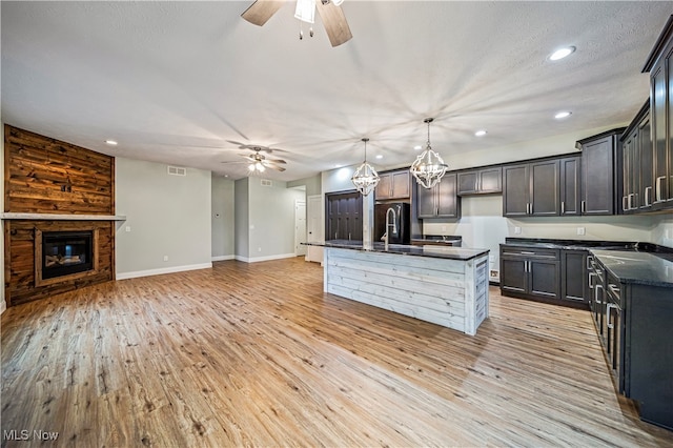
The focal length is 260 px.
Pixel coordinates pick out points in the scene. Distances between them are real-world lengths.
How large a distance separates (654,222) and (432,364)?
13.3 feet

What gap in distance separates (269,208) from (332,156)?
3692mm

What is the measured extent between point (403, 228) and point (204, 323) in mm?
4276

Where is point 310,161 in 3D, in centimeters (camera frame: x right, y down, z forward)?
(-63, -153, 629)

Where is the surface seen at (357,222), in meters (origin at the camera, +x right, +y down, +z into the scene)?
(0.55, -0.04, 6.95)

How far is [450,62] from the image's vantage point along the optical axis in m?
2.36

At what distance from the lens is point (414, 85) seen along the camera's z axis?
276 cm

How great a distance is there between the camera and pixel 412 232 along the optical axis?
5902mm

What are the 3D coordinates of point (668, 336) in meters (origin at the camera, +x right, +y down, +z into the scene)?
(2.12, 0.72, 1.64)

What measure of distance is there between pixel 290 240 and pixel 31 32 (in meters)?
7.67

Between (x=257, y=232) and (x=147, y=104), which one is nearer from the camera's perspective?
(x=147, y=104)

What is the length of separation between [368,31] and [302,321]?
3.16m

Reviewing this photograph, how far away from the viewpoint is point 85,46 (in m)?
2.12

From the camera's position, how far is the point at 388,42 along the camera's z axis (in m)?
2.11

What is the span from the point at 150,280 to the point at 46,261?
1658mm

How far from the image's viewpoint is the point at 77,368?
7.65 feet

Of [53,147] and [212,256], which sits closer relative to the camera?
[53,147]

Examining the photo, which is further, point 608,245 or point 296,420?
point 608,245

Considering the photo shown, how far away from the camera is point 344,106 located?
329 cm

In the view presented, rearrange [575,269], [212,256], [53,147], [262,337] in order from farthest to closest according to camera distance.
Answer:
[212,256]
[53,147]
[575,269]
[262,337]

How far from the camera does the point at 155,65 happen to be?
7.86ft

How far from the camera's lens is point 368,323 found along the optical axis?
3281 mm

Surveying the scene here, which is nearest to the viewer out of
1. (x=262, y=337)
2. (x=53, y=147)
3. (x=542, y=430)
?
(x=542, y=430)
